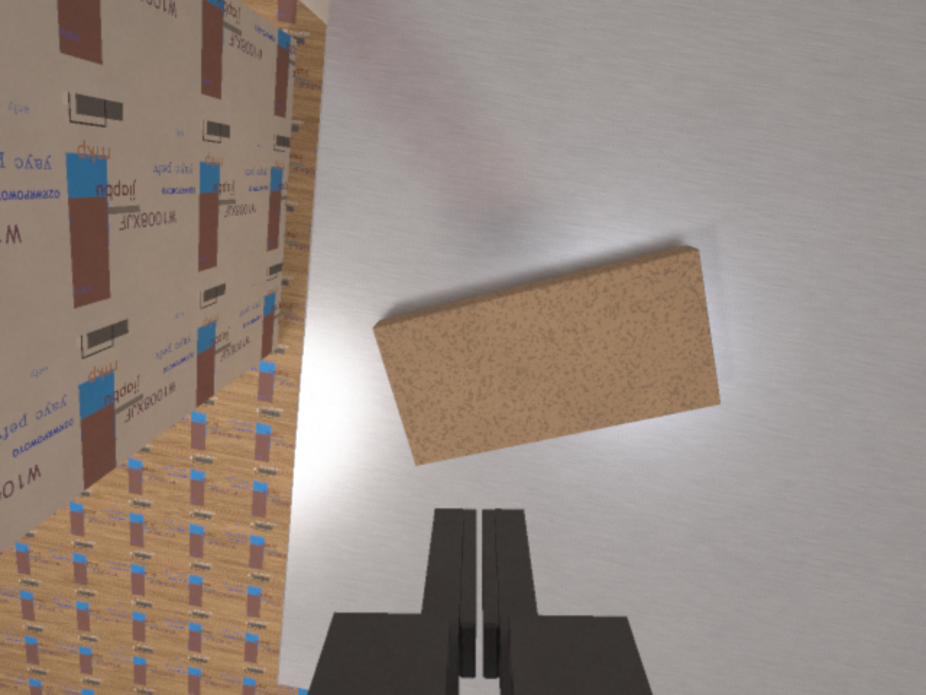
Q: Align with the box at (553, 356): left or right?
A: Right, judging by the image.
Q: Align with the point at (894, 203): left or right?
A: Right, judging by the image.
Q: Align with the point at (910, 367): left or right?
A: Right, judging by the image.
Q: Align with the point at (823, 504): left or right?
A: Right, judging by the image.
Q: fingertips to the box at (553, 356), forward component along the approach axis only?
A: I'd say 24.5 centimeters.
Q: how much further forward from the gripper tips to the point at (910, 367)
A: About 25.8 centimeters.
